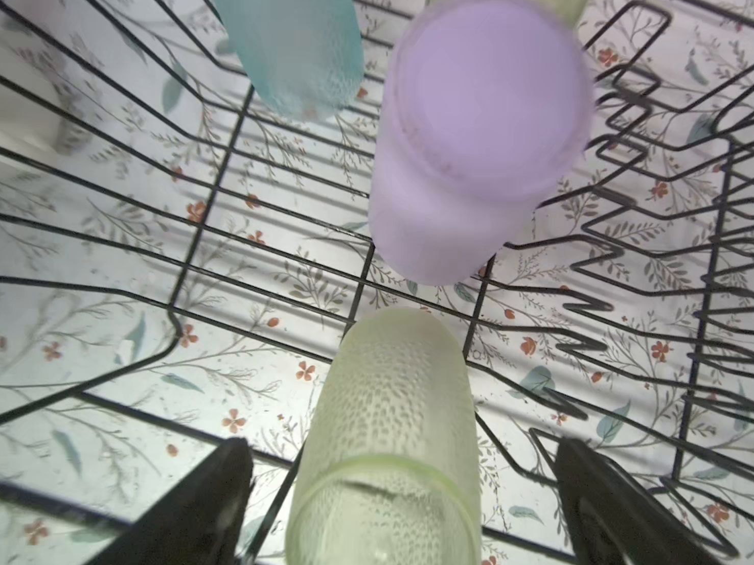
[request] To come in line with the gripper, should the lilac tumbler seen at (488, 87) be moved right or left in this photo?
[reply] Left.
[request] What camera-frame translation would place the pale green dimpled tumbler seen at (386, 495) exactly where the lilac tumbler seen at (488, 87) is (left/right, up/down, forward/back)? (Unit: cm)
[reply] Right 2.8cm; up 10.6cm; back 0.2cm.
